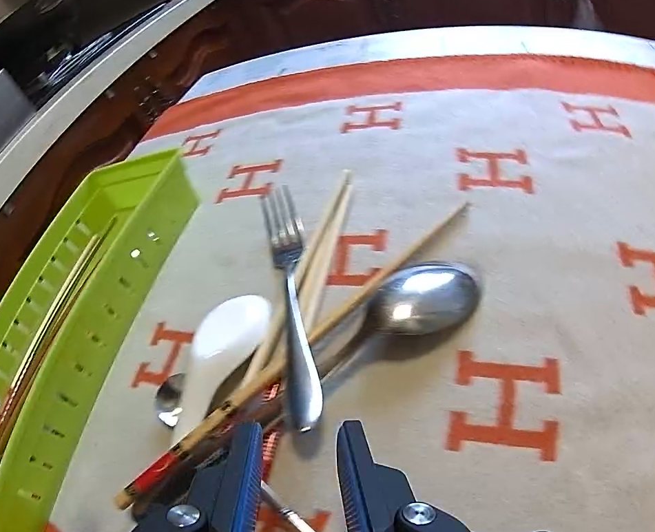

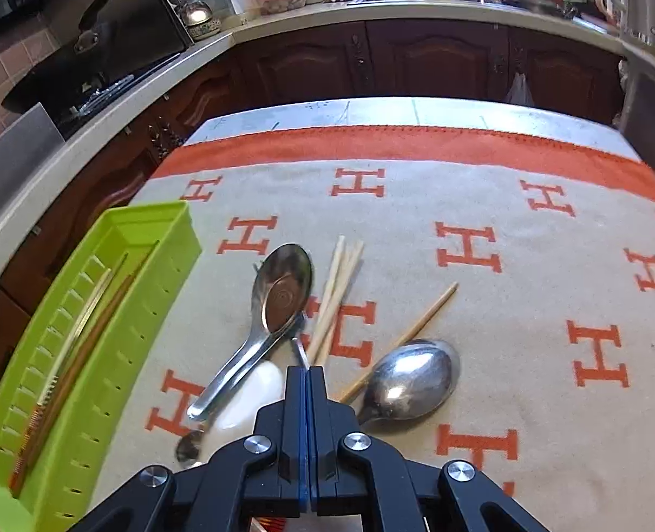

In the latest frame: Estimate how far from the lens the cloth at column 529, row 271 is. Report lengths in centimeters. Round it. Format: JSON {"result_cm": 20}
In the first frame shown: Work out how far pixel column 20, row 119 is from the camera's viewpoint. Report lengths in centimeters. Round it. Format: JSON {"result_cm": 43}
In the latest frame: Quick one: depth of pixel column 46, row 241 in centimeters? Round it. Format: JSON {"result_cm": 33}
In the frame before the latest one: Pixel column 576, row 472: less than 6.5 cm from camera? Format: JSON {"result": false}
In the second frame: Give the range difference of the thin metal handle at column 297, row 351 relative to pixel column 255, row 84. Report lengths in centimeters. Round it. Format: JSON {"result_cm": -66}
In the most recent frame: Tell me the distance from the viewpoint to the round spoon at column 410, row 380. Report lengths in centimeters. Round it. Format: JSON {"result_cm": 16}
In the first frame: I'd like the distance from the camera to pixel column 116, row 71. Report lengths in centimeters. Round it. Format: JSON {"result_cm": 52}
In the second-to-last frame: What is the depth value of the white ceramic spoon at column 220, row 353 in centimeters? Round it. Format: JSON {"result_cm": 19}
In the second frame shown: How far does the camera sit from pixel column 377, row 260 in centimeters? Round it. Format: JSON {"result_cm": 23}
